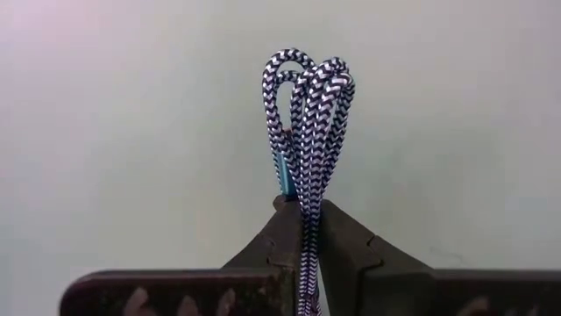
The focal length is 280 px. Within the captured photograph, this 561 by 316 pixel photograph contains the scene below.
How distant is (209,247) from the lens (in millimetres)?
152

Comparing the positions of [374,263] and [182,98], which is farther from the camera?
[182,98]

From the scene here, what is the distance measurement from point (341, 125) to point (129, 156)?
0.11 metres

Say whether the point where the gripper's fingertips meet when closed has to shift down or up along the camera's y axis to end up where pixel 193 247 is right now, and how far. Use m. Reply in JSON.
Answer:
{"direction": "down", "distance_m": 0.028}

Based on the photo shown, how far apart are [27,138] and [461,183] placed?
220 mm

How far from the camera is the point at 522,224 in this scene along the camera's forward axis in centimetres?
13.3

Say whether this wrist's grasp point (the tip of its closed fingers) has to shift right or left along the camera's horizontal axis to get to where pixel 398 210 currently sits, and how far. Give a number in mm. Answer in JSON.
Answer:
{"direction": "right", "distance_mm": 46}

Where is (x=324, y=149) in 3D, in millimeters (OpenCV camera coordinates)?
(13, -3, 89)

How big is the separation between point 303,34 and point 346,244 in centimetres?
9.3

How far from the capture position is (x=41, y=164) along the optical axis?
0.15 meters

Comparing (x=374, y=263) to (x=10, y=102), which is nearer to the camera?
(x=374, y=263)

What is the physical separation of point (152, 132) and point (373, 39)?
0.369ft

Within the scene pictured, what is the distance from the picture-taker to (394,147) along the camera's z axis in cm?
13.1

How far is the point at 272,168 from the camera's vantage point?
0.456 feet

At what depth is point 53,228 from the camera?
15.9 cm

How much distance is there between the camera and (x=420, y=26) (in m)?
0.12

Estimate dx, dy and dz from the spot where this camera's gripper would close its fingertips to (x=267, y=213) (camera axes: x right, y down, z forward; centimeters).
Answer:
(-1.8, 0.8, 3.5)

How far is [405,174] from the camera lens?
133 mm

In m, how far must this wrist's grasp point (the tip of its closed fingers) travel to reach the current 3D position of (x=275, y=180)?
0.04

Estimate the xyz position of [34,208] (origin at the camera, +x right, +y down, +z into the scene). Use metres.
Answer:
(-0.140, 0.027, 0.158)

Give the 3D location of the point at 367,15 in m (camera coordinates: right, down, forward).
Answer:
(0.036, -0.062, 0.120)

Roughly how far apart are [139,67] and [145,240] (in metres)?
0.09

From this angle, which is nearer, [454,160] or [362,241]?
[362,241]

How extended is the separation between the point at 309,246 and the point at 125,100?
4.46 inches

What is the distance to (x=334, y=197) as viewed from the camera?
0.14 m
